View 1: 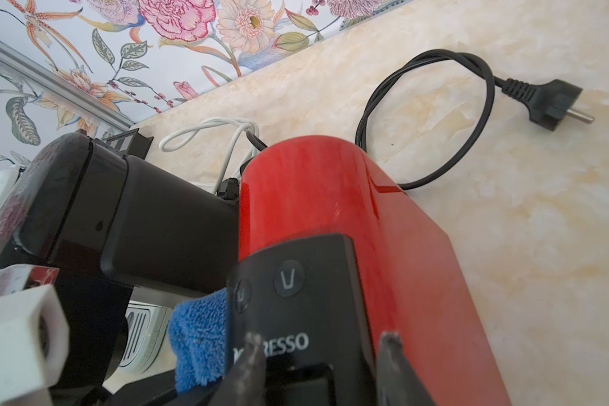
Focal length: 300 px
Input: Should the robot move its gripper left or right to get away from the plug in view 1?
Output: Left
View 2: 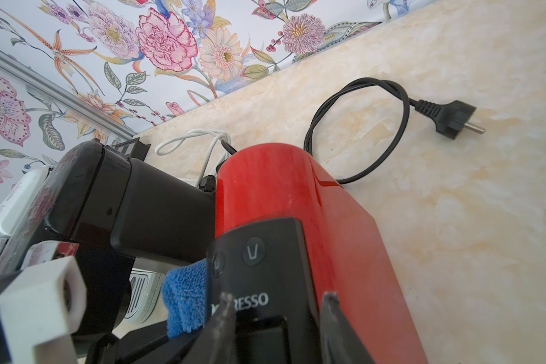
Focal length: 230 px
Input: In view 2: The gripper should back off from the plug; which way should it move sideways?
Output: Left
